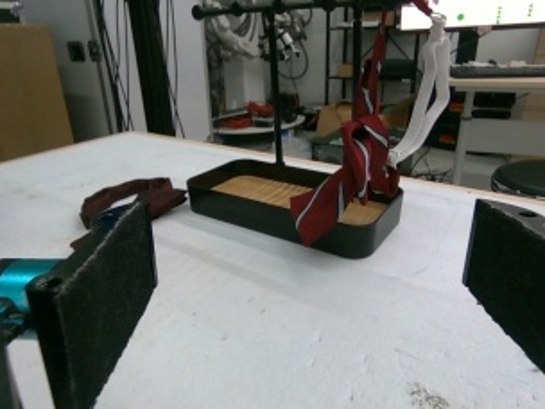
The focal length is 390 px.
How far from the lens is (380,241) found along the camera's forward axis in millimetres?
324

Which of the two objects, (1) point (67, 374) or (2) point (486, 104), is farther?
(2) point (486, 104)

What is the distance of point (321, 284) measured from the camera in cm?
27.9

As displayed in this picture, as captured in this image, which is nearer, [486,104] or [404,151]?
[404,151]

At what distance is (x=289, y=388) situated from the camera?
19.8 centimetres

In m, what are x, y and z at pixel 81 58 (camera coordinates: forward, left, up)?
(2.110, 1.043, 0.799)

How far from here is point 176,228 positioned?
1.196ft

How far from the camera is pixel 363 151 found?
0.833 feet

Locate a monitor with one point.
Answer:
(508, 8)

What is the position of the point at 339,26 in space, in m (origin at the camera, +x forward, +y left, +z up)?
(2.977, -0.514, 1.364)

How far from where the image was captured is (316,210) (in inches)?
11.66

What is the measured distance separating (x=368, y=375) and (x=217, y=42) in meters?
2.852

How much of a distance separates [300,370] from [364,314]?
0.061 m

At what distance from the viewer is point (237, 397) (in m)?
0.194

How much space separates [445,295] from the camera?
263mm

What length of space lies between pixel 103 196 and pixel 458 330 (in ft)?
1.158

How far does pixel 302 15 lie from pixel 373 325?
325.7cm

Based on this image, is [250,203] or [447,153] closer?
[250,203]
